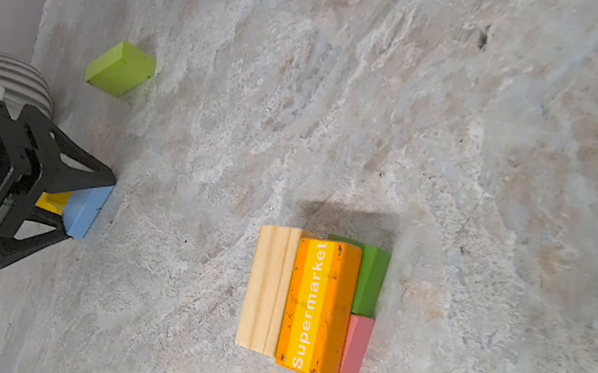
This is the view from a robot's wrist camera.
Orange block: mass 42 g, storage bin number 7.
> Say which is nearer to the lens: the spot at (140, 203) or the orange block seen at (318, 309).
The orange block seen at (318, 309).
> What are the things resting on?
They are on a mottled grey surface that looks like stone or concrete.
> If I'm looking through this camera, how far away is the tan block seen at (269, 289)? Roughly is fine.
9 inches.
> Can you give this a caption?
Colorful toy blocks and a black gripper on a grey surface.
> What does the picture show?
A black gripper is at the left edge of a mottled grey surface, near a blue block and a lime-green block, with a cluster of colored blocks, one reading "Supermarket", lower down.
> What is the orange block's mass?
The orange block's mass is 42 g.
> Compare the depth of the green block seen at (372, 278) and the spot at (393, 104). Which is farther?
The spot at (393, 104).
